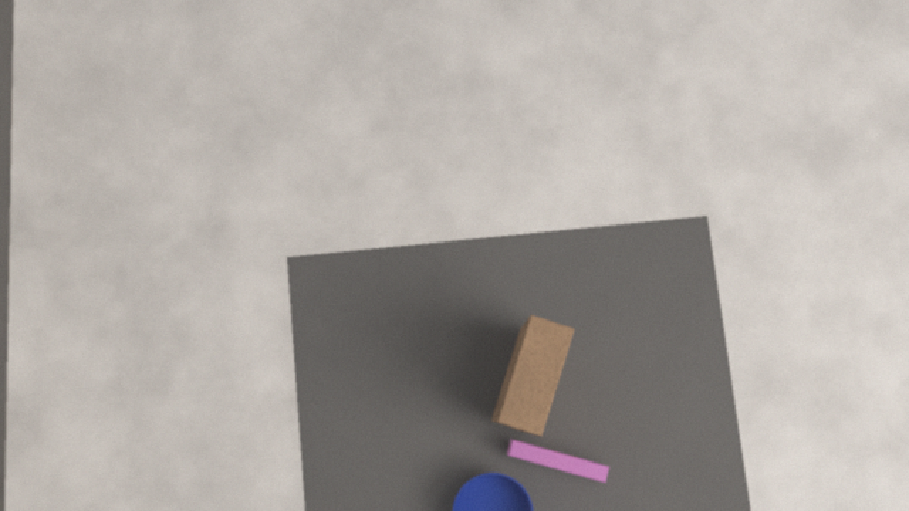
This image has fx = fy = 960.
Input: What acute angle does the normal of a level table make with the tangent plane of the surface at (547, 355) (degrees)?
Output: About 90 deg
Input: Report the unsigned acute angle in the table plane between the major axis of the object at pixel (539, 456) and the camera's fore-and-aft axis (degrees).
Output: About 74 deg
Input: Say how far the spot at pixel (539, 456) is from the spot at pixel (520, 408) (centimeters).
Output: About 9 centimetres
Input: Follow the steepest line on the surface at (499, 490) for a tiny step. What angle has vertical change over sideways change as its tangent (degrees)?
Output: About 0 deg
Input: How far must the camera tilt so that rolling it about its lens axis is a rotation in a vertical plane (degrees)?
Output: About 80 deg
